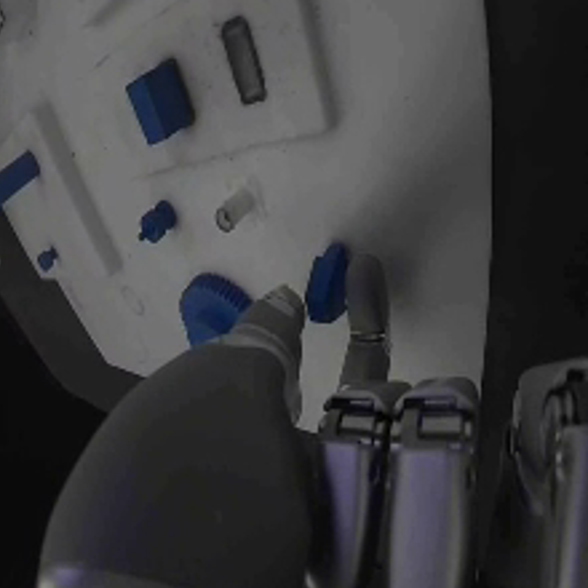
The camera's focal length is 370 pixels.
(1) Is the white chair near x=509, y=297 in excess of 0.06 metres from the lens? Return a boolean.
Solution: not found
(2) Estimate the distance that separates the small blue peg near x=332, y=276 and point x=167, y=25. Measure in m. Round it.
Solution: ~0.10 metres
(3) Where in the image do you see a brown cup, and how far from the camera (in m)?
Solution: not in the image
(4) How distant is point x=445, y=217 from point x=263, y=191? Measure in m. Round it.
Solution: ~0.07 metres
